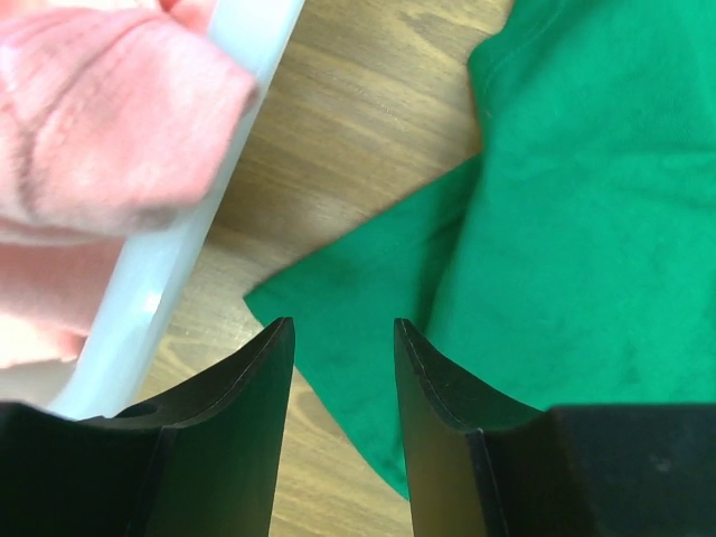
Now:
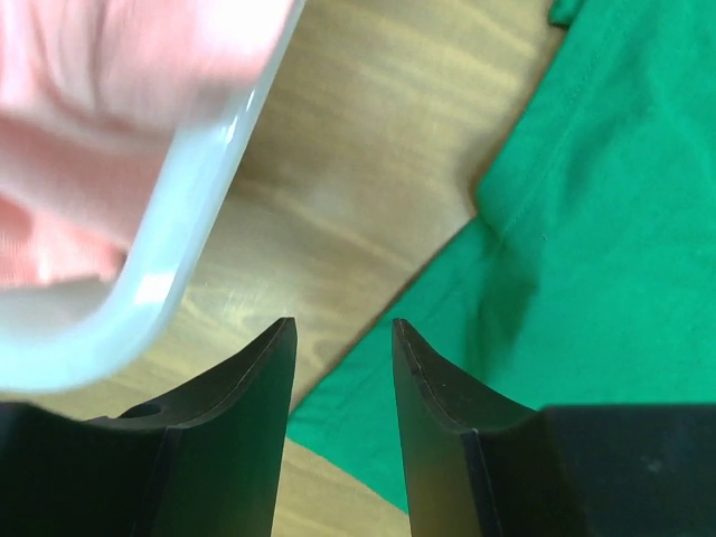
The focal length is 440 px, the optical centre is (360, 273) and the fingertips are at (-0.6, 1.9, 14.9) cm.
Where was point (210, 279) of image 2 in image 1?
[191, 328]
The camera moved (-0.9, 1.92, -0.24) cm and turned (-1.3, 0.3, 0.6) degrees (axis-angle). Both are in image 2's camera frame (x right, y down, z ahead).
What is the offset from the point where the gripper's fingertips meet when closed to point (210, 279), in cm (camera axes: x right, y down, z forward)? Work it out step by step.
In image 1: (191, 328)
Lens distortion: small
With the camera's turn undone = (191, 328) rotated by (1.3, -0.3, -0.6) degrees = (189, 320)
Parallax in y = 320 − 279 = 41 px
Pixels from centre = 320 − 273 = 47 px
Depth = (focal length × move down − pixels from centre × move ahead) / parallax = (440 × 1.92 − 47 × (-0.24)) / 41 = (844.8 − (-11.28)) / 41 = 856.08 / 41 = 20.9 cm
Right of the camera = (x − centre x) × depth / focal length = (210 − 360) × 20.9 / 440 = -7.1 cm
Down from the camera = (y − centre y) × depth / focal length = (279 − 273) × 20.9 / 440 = 0.3 cm
From the fingertips = (right, down, depth) − fingertips = (-7.1, 0.3, 20.9) − (-0.6, 1.9, 14.9) = (-6.5, -1.6, 6.0) cm
Between the fingers? no
